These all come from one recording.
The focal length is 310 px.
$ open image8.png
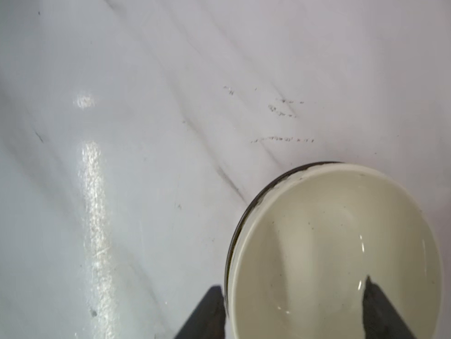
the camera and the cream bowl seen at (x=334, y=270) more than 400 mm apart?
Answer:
Nope.
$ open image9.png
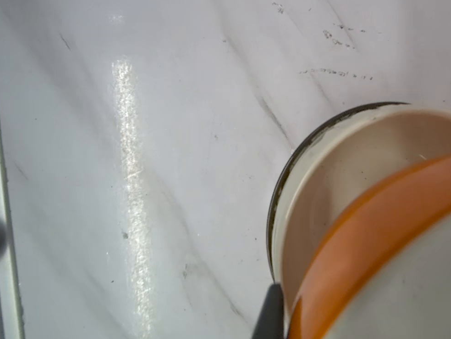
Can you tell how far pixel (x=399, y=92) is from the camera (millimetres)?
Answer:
Looks like 181 mm.
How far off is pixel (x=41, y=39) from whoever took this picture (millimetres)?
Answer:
Somewhere near 202 mm.
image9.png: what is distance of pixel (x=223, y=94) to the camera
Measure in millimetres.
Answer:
Pixel (x=223, y=94) sits about 195 mm away.
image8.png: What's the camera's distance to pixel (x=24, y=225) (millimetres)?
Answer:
238 mm, roughly.
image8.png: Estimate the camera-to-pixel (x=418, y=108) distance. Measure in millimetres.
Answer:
Somewhere near 230 mm.
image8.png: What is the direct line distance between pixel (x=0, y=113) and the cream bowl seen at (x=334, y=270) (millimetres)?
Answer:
Around 247 mm, point to point.
